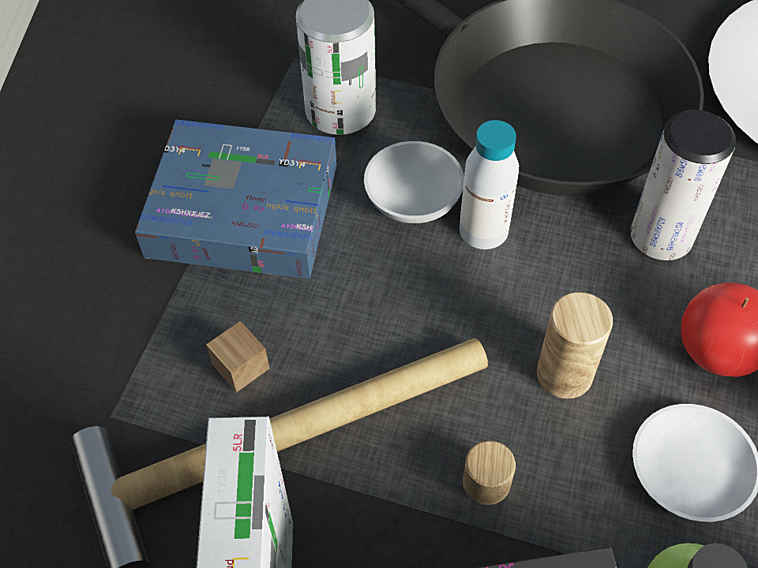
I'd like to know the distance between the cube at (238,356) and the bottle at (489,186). 0.235 m.
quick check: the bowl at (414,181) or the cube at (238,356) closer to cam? The cube.
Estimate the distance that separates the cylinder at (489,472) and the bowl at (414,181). 0.295 m.
